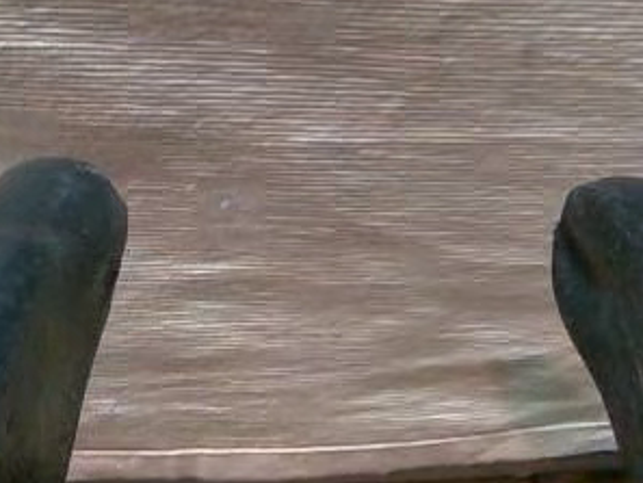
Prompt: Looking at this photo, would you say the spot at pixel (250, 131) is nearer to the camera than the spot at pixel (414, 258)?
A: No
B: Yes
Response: B

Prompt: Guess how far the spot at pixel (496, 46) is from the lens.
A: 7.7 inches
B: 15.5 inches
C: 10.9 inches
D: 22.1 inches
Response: A

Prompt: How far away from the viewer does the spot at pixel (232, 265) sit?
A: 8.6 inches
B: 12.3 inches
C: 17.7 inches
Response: A

